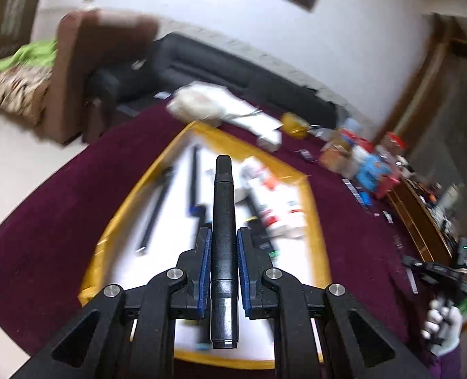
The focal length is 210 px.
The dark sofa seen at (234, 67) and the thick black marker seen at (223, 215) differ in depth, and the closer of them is the thick black marker.
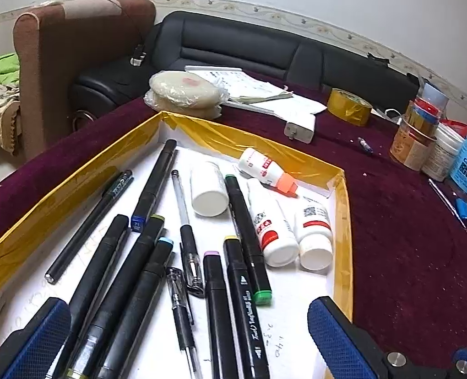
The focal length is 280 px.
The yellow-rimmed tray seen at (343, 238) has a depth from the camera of 0.229 metres.
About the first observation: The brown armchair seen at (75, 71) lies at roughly 0.792 metres from the camera.
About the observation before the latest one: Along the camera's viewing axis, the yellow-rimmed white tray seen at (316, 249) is 0.255 metres out.
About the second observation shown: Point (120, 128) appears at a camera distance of 0.361 metres.
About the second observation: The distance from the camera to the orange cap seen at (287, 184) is 0.306 metres.
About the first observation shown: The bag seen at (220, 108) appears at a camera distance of 0.441 metres.
